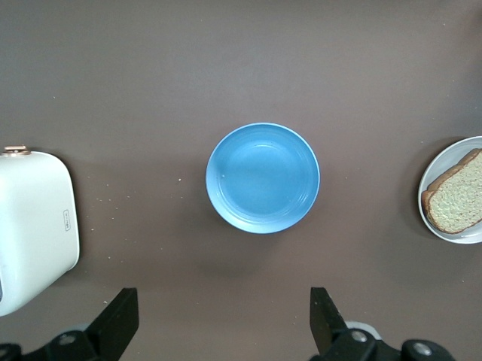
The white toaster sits 40.9 cm from the gripper's fingertips.
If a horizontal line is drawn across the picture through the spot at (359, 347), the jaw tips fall above it.
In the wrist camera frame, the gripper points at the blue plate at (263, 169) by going up.
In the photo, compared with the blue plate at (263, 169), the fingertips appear lower.
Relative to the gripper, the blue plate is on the right.
